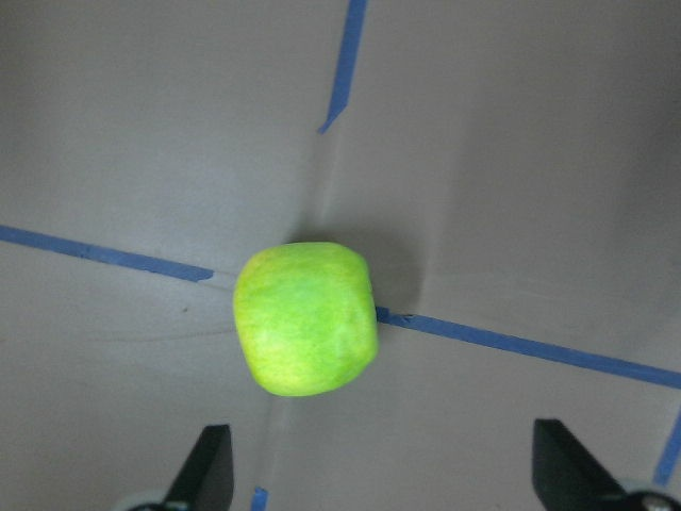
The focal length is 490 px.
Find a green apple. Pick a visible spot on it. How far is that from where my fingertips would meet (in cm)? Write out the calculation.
Where the fingertips would meet: pixel (379, 433), depth ≈ 16.0 cm
Green apple: pixel (303, 300), depth ≈ 23.8 cm
Forward = object depth - fingertip depth = 23.8 - 16.0 = 7.8 cm
Right of the fingertips ≈ -3.1 cm
Down from the fingertips ≈ -3.6 cm
Straight-line distance = √(forward² + right² + down²) = √(7.8² + (-3.1)² + (-3.6)²) = 9.1 cm
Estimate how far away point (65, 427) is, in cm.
33.2
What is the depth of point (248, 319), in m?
0.243
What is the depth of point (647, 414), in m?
0.300
